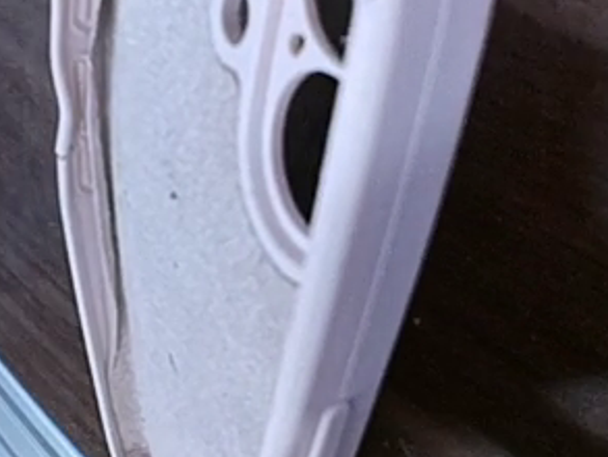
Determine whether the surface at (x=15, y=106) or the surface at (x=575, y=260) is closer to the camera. The surface at (x=575, y=260).
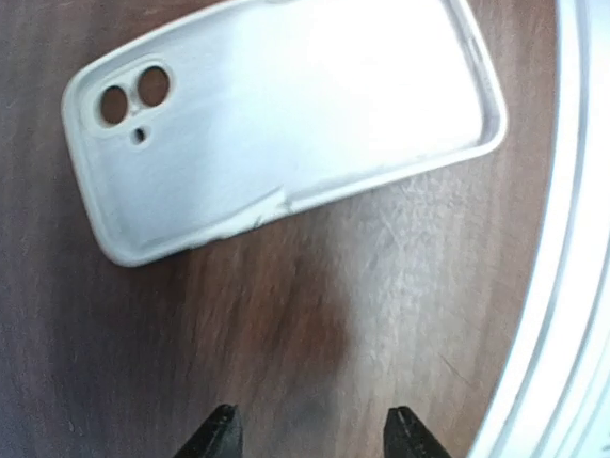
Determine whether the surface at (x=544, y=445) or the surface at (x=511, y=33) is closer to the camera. The surface at (x=511, y=33).
